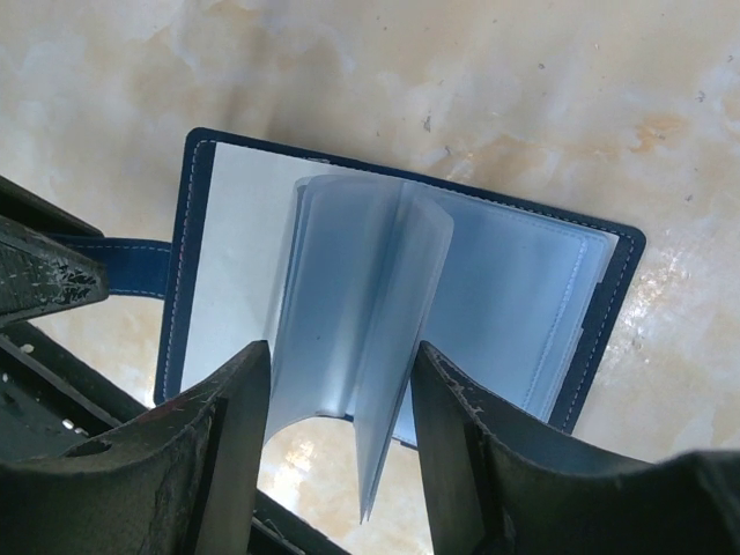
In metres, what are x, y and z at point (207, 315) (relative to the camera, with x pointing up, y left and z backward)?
(-0.014, 0.059, -0.178)

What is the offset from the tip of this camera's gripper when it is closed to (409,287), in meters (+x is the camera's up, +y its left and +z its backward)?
(0.018, -0.021, -0.006)

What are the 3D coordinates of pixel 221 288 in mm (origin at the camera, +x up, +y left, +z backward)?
(-4, 52, -174)

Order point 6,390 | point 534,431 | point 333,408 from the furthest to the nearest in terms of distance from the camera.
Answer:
1. point 6,390
2. point 333,408
3. point 534,431

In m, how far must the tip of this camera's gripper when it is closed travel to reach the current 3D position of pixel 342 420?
0.070

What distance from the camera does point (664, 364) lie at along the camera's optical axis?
0.568ft

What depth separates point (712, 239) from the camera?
162mm

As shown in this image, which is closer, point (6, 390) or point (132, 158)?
point (132, 158)

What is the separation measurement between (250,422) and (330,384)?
0.072m

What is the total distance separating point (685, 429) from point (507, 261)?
86mm

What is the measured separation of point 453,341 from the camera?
0.596 feet

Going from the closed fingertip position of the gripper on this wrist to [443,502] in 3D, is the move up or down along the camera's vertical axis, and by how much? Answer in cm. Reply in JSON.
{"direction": "down", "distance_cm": 2.3}

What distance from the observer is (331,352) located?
0.175 m

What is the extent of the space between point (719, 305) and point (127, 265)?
0.643 ft

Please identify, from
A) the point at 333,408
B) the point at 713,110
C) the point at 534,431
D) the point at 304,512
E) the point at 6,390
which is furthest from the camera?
the point at 6,390

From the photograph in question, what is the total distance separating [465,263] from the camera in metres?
0.175

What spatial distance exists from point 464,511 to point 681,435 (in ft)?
0.439

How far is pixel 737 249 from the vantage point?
16.0 cm

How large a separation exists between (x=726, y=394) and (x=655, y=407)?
2.2 centimetres

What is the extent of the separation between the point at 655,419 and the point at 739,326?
41 mm

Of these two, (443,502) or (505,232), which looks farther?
(505,232)

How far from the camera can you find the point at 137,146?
210mm

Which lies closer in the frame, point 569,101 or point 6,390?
point 569,101

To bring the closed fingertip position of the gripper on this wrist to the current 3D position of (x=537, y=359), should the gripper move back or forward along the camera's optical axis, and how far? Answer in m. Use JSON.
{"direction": "forward", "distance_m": 0.026}

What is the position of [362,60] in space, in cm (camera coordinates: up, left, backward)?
(7.7, 0.3, -17.8)

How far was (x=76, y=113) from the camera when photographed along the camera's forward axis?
0.215 m

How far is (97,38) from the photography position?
0.204 meters
